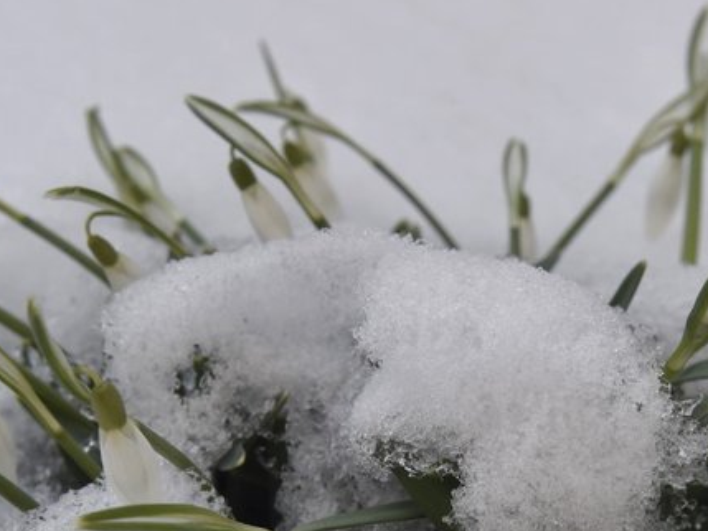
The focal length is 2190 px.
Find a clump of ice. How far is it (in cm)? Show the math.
Location: (416, 394)
Edge pixels: (114, 300), (689, 474)
Size in pixels = √((689 − 114)² + (474 − 300)²) = 601 px
Real size ≈ 8.3 cm
Distance from the camera = focal length × real size / size in pixels = 2190 × 8.3 / 601 = 30.2 cm
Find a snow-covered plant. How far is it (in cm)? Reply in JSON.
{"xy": [446, 422], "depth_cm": 29.3}
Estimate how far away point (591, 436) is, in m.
0.295
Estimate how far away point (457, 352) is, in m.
0.298
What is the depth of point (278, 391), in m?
0.327
